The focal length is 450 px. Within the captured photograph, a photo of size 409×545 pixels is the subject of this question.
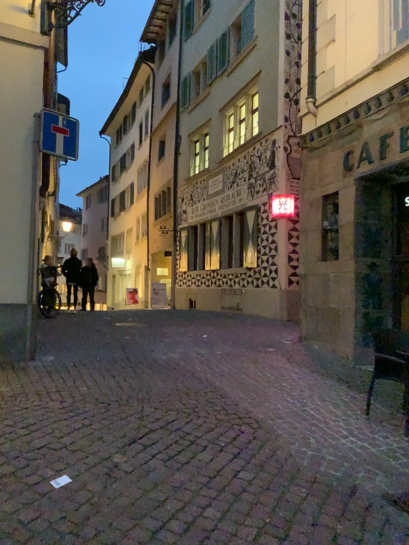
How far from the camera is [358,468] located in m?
3.11

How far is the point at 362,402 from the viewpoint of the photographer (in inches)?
175

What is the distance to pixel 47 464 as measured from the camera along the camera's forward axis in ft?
9.08

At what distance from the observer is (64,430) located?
3314 millimetres

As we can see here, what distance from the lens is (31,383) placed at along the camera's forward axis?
4414 millimetres

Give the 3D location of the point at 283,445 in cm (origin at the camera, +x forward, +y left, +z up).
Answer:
(343, -60, -135)

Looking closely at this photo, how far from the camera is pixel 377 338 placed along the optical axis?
13.4 feet

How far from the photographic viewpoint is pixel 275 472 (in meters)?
2.97

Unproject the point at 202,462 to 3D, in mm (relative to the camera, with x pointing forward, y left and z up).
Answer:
(3033, 9, -1310)

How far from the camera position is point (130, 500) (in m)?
2.47

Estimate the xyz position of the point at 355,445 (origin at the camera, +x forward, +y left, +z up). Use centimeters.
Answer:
(350, -118, -138)

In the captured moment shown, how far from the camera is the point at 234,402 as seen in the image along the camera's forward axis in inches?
171

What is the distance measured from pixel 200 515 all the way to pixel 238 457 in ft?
2.59

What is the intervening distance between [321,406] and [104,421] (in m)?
2.05
